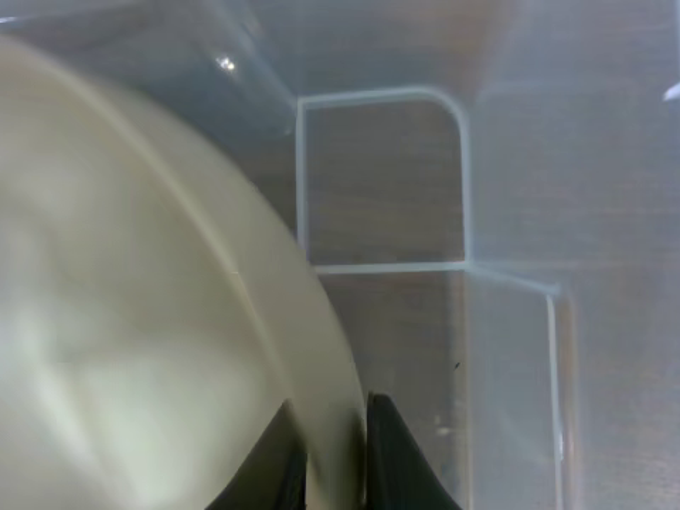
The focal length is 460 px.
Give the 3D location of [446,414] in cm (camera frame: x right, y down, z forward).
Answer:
(4.3, 6.4, 18.5)

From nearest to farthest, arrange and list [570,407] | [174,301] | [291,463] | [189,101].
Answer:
[291,463], [174,301], [570,407], [189,101]

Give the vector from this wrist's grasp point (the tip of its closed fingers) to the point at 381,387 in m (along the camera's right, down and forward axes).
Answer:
(0.020, 0.020, 0.095)

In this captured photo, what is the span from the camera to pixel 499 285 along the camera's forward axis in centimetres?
18.8

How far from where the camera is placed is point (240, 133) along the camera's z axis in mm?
203

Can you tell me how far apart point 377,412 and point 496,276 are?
0.395 feet

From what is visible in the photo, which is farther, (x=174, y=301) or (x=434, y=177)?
(x=434, y=177)

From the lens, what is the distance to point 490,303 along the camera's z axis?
7.39 inches

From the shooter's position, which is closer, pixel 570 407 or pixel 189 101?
pixel 570 407

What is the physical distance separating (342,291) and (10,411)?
0.134 meters

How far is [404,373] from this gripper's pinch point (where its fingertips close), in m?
0.099

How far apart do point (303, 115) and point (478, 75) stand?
2.96 inches

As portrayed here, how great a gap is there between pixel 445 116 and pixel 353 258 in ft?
0.229

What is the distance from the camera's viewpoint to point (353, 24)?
0.201 metres

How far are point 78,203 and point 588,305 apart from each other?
191 mm

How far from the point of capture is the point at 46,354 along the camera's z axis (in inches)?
6.42

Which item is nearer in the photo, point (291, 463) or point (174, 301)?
point (291, 463)

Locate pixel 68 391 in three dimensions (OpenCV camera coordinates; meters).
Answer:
(-0.099, 0.050, 0.163)

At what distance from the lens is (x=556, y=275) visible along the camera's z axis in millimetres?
185

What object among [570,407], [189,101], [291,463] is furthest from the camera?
[189,101]

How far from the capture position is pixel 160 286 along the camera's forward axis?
15.0cm

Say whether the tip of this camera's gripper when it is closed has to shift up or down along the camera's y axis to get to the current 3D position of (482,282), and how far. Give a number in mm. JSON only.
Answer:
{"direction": "up", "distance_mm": 23}

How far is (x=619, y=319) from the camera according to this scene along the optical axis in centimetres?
18.1

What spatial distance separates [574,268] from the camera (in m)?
0.184

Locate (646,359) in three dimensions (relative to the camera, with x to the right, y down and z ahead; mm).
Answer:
(117, 40, 178)

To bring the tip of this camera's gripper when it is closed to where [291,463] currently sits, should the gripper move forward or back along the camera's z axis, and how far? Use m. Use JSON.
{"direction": "back", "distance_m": 0.026}
